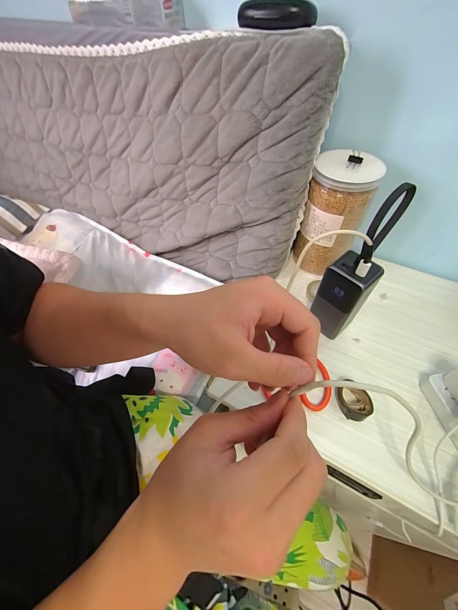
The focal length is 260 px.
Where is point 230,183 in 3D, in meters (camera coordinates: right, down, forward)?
(0.002, -0.192, 0.404)

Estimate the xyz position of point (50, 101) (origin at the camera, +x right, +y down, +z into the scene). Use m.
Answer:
(-0.345, -0.394, 0.495)

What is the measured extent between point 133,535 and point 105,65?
0.58m

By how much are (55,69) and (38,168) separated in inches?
10.00

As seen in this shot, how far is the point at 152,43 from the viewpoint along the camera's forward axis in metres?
0.34

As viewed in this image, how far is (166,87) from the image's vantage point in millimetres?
362

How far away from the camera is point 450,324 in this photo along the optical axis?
418 mm

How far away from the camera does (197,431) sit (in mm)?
163

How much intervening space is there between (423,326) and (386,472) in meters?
0.24

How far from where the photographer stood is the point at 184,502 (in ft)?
0.43

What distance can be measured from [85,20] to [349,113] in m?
0.45

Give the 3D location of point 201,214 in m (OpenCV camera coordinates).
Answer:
(-0.049, -0.162, 0.458)

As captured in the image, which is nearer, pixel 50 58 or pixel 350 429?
pixel 350 429

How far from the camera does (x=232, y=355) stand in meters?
0.15

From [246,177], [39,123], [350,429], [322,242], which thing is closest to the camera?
[350,429]

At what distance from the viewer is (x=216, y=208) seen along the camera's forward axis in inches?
17.01

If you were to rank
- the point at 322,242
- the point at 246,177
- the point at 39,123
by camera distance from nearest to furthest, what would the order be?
1. the point at 246,177
2. the point at 322,242
3. the point at 39,123

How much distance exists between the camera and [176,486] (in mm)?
139

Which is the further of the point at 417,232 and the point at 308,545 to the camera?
the point at 417,232

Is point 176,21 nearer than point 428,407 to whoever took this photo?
No

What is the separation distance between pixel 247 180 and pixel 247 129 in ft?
0.21

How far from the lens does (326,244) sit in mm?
425

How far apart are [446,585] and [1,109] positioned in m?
1.32
